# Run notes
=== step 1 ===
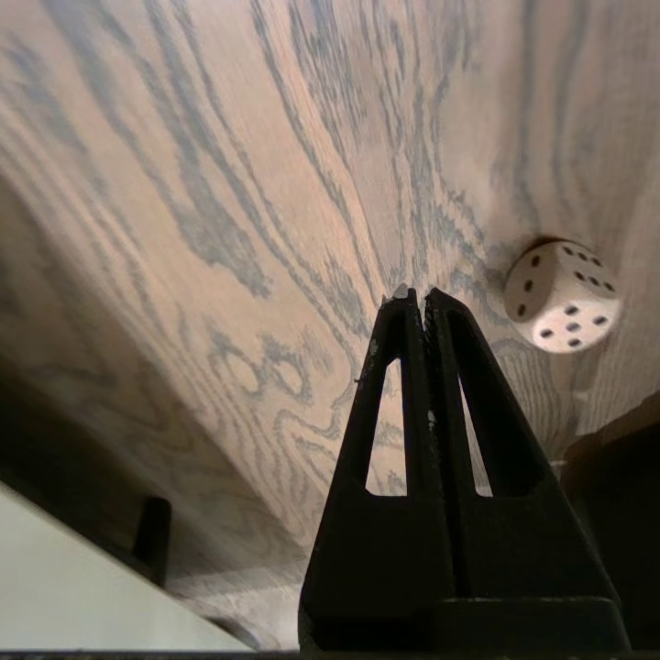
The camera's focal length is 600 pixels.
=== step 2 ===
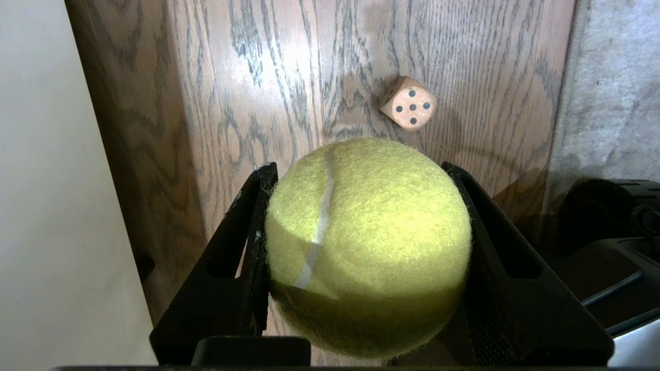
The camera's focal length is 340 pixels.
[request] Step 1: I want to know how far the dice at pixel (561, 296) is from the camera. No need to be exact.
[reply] Around 32 centimeters.
